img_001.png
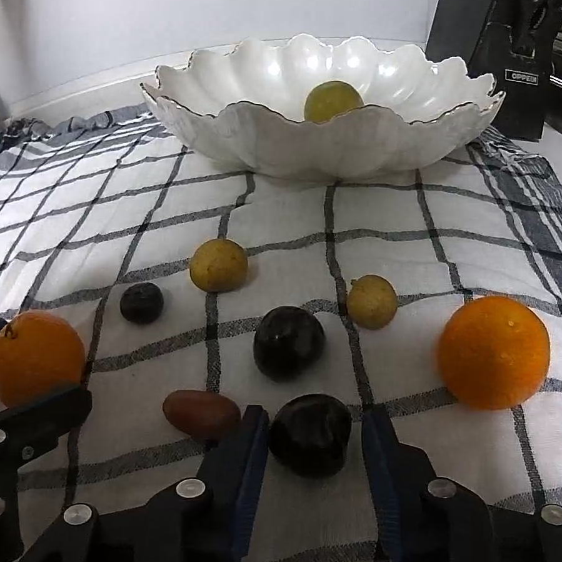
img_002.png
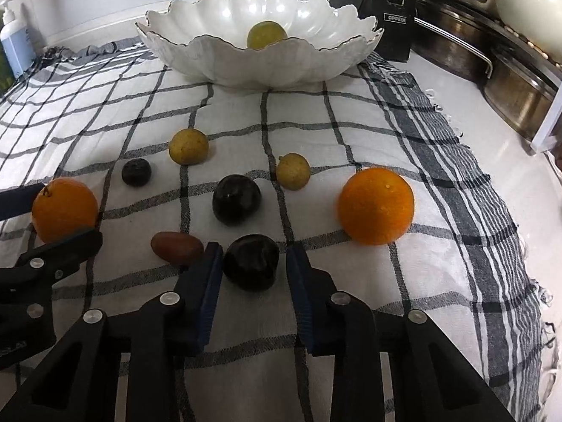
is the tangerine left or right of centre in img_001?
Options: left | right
right
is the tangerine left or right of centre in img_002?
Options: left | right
right
